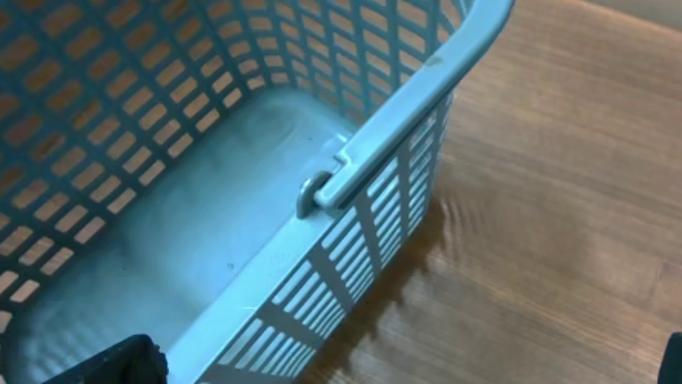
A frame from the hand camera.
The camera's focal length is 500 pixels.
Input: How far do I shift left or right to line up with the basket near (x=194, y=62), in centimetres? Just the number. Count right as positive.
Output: -19.5
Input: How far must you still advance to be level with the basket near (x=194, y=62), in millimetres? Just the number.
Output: 376
